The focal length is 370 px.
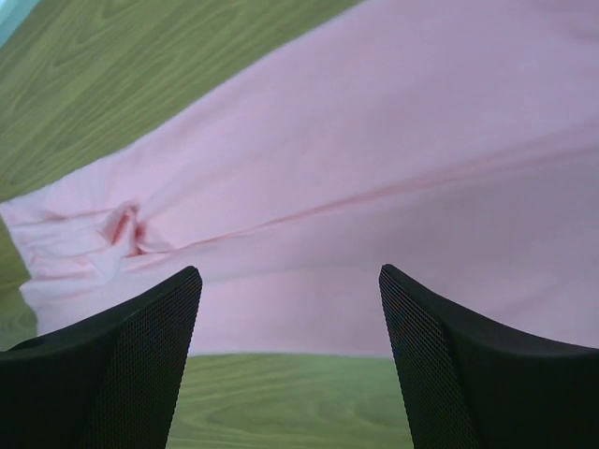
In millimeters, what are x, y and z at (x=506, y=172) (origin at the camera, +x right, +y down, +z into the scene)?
(111, -30, 198)

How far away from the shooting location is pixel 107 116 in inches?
13.80

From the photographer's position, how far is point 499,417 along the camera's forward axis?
63 millimetres

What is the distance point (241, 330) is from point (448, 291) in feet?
0.55

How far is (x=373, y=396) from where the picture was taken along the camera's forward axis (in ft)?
0.84

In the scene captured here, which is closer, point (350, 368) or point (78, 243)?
point (350, 368)

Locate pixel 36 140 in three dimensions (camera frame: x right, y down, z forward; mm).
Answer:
(-300, -98, 415)

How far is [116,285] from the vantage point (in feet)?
1.24

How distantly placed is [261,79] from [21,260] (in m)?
0.42

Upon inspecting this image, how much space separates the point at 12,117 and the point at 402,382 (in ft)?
1.71

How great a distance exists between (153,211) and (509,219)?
28.4 centimetres

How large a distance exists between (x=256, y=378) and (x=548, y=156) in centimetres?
26.0

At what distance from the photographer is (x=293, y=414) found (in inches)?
11.61

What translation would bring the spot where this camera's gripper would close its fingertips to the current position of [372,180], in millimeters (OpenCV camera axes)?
(51, -49, 86)

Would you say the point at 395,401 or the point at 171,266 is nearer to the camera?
the point at 395,401

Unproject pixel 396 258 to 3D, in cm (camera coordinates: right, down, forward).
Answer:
(6.0, 2.0, 23.5)

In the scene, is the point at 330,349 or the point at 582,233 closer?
the point at 582,233

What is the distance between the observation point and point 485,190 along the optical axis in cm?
20.4

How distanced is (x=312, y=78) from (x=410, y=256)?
0.13 meters

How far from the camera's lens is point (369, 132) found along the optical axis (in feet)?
0.76

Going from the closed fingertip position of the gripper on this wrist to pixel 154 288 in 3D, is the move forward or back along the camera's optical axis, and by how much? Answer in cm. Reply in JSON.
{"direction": "back", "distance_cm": 2.8}

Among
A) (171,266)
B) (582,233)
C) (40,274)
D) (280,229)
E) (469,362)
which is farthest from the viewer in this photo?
(40,274)

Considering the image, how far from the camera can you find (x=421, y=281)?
0.23m

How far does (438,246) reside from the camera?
0.726 ft

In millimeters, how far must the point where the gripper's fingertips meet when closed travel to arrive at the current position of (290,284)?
130

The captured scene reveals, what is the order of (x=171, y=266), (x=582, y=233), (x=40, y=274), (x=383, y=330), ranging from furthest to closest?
(x=40, y=274)
(x=171, y=266)
(x=383, y=330)
(x=582, y=233)

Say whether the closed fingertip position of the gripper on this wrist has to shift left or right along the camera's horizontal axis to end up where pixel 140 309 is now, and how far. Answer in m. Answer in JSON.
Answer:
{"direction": "left", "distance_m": 0.039}
